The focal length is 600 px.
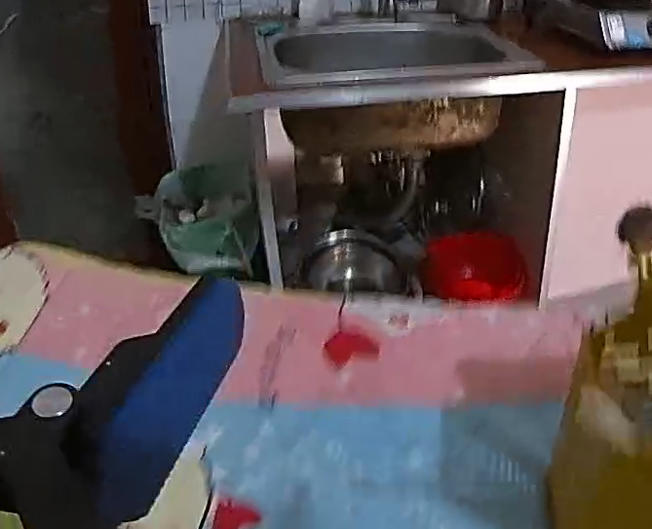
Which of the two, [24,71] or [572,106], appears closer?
[572,106]

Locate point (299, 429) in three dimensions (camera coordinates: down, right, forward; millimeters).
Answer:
(107, -21, 383)

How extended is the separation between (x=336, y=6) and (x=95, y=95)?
2.226 feet

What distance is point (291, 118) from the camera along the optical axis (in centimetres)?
107.4

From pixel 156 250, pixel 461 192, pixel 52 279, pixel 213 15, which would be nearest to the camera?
pixel 52 279

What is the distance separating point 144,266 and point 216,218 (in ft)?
1.785

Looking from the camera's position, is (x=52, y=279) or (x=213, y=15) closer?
(x=52, y=279)

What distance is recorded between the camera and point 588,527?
0.245 m

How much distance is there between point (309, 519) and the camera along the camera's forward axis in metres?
0.327

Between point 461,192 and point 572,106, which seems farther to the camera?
point 461,192

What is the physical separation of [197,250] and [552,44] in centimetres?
87.4

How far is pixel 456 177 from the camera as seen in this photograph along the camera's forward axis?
4.859 feet

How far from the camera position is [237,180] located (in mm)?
1483

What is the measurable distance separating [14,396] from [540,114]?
105.0 cm

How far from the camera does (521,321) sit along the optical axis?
0.444 metres

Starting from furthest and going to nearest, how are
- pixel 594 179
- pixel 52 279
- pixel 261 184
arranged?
pixel 594 179, pixel 261 184, pixel 52 279

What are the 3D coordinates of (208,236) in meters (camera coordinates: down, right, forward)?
(-0.051, -0.251, 1.272)

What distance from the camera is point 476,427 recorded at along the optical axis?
36.9 cm

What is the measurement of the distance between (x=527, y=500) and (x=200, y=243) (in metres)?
1.039

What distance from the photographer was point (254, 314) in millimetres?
474

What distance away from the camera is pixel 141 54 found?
1.412 metres

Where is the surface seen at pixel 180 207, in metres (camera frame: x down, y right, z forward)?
(-0.123, -0.355, 1.438)

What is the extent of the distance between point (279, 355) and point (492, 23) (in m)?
1.135
